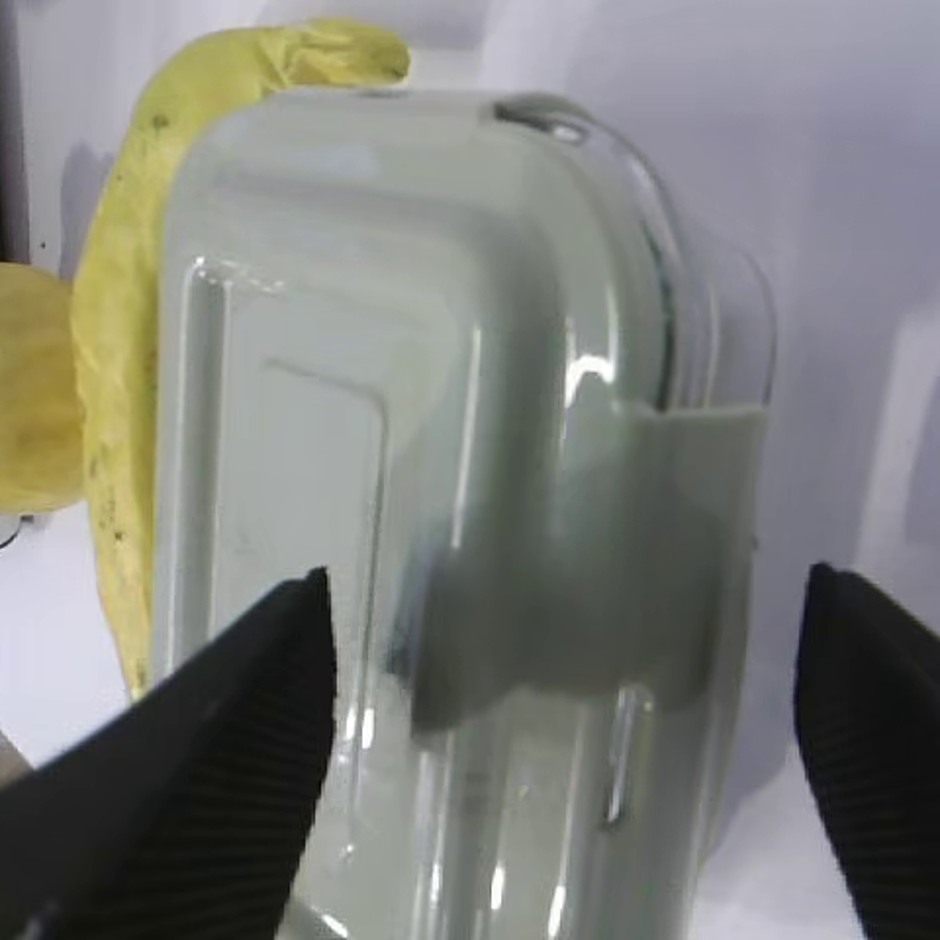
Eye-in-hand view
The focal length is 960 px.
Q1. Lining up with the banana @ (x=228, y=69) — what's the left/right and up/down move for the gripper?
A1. To line the gripper up with the banana @ (x=228, y=69), it should move 6.5 cm to the left and 5.9 cm up.

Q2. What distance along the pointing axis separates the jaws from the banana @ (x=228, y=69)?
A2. The forward offset of the banana @ (x=228, y=69) from the gripper's fingertips along the approach axis is 11.2 cm.

